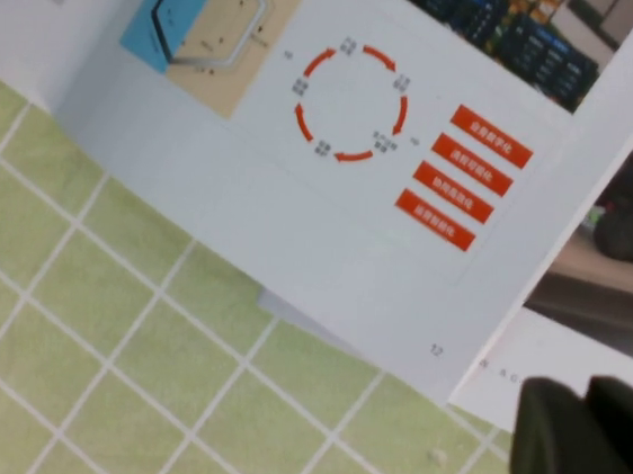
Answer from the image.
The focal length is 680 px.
If I'm looking through this camera, how far away is the surface at (413, 366)? Round it. Answer: I'd say 0.25 metres.
What's the camera depth reading for the surface at (590, 255)? Round it. Answer: It's about 0.27 metres away.
In terms of distance from the camera, does the surface at (234, 444) exceed the surface at (508, 19)? Answer: yes
Depth reading at the surface at (149, 446)? Round it. Answer: The camera is 0.30 metres from the surface at (149, 446).
